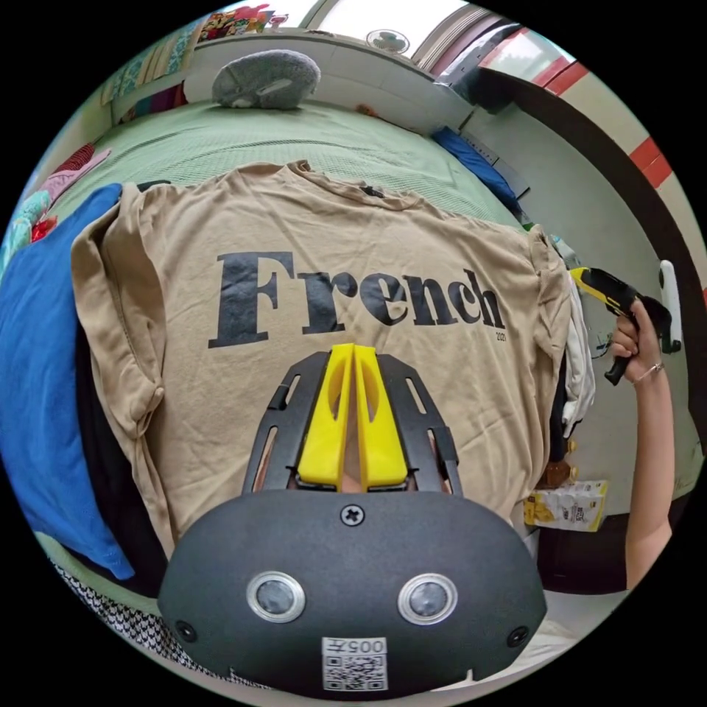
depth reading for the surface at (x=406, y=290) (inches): 9
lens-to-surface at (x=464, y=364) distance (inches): 9
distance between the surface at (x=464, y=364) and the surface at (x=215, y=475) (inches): 10
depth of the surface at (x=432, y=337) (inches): 8
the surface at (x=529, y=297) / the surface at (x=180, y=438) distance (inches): 19
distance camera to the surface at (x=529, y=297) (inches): 11
